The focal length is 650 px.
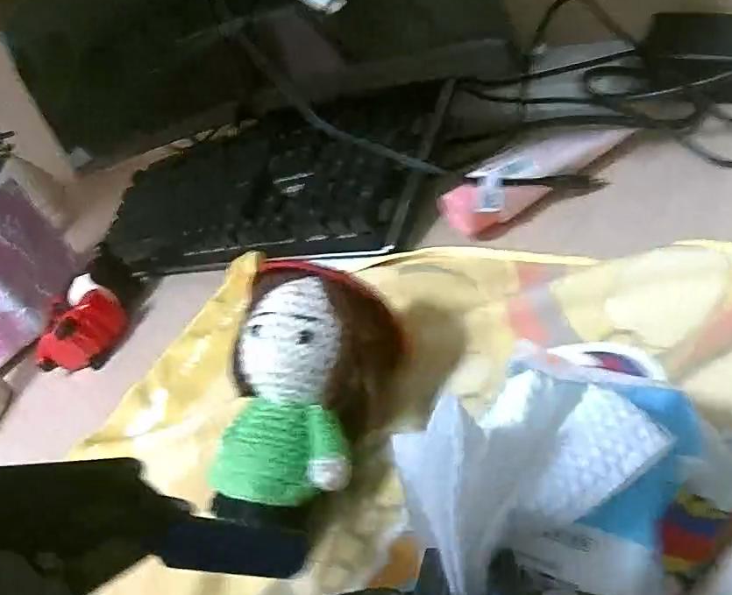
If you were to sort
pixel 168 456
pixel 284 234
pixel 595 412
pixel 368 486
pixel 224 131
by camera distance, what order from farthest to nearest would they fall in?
pixel 224 131, pixel 284 234, pixel 168 456, pixel 368 486, pixel 595 412

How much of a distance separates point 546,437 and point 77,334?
469 millimetres

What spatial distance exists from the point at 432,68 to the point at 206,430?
22.8 cm

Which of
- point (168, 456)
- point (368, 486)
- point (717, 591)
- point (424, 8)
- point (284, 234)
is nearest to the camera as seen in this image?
point (717, 591)

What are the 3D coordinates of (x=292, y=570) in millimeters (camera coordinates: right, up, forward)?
(-27, -91, 209)

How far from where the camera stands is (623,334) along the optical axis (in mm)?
251

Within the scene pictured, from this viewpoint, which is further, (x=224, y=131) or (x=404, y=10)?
(x=224, y=131)

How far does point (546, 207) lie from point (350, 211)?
119mm

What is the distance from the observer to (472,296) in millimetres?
320

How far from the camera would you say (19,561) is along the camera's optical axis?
0.145 metres

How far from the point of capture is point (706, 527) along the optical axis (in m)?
0.174

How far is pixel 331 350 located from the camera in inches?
10.54

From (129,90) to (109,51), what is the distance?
0.146 feet

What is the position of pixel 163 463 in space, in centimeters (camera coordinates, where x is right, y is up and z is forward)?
(-11.8, -9.1, 35.6)

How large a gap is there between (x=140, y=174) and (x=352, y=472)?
0.509 metres

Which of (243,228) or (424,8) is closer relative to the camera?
(424,8)

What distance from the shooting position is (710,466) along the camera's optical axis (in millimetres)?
188

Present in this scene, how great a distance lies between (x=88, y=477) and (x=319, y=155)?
310mm

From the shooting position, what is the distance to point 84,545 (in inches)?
6.39

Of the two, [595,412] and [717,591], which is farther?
[717,591]

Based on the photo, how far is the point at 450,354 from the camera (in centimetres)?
29.6

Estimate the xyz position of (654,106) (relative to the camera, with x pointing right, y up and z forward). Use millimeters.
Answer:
(165, 120, 353)

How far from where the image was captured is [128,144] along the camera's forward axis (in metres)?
0.646
